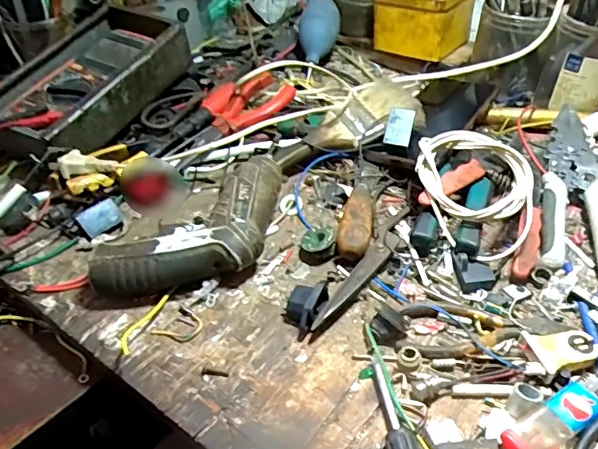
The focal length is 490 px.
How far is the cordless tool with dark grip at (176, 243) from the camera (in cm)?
39.6
